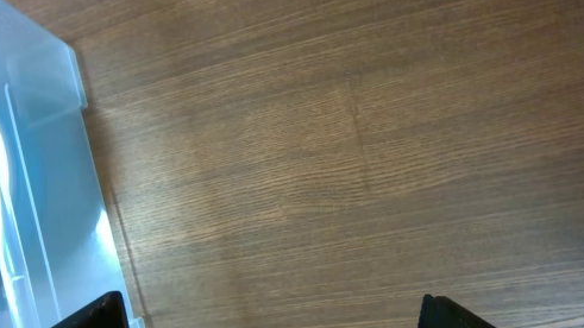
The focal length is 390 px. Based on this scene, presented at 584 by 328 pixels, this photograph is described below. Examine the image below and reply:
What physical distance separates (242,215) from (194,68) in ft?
0.456

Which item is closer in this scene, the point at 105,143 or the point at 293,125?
the point at 293,125

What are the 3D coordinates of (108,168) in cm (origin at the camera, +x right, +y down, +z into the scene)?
(-17.0, 0.4, 35.2)

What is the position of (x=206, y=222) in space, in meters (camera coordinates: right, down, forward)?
(-0.075, 0.051, 0.334)

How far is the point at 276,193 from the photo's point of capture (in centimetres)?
32.7

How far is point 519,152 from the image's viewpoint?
30.1 centimetres

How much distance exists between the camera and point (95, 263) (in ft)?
0.994

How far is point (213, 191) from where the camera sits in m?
0.335

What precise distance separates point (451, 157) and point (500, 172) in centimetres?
3.8

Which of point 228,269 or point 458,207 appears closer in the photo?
point 458,207

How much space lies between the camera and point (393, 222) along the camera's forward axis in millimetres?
311

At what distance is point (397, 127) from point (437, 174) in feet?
0.158

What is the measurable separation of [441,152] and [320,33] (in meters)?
0.141

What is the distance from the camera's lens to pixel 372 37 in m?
0.324

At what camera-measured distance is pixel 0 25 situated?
269mm

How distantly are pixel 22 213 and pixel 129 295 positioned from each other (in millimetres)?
139

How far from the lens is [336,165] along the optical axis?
0.321 meters

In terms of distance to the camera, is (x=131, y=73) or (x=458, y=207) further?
(x=131, y=73)

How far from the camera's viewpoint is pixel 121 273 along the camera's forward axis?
1.115 feet

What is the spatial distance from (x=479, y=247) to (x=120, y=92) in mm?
337

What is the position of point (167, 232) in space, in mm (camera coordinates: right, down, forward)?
(-111, 61, 339)
